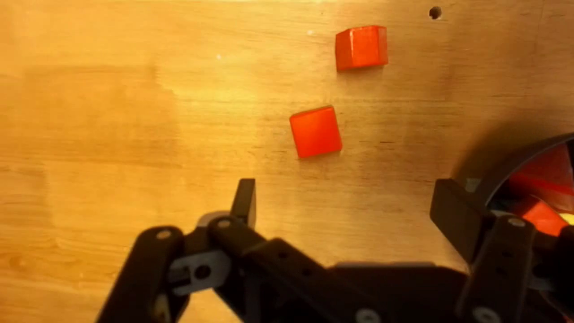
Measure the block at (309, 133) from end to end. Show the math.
Physical size ≈ 3.7 cm
Edge pixels: (293, 137), (338, 127)
Size in pixels = √((338 − 293)² + (137 − 127)²) = 46 px
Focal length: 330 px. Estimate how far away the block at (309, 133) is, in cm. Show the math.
Distance = focal length × physical size / size in pixels = 330 × 3.7 / 46 = 26.5 cm
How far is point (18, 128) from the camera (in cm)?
33.6
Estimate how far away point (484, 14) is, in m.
0.264
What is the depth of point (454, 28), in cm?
26.8
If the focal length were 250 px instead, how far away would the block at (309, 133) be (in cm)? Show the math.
Distance = focal length × physical size / size in pixels = 250 × 3.7 / 46 = 20.1 cm
